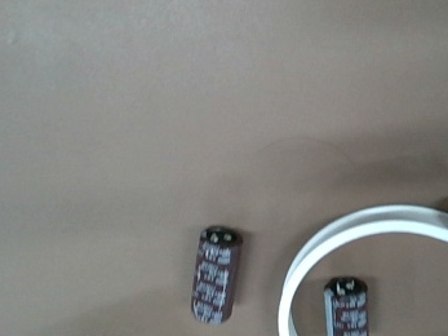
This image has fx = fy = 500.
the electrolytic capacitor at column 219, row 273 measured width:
2.9 cm
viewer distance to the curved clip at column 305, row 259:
32.9 cm
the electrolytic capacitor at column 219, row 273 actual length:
6.8 cm
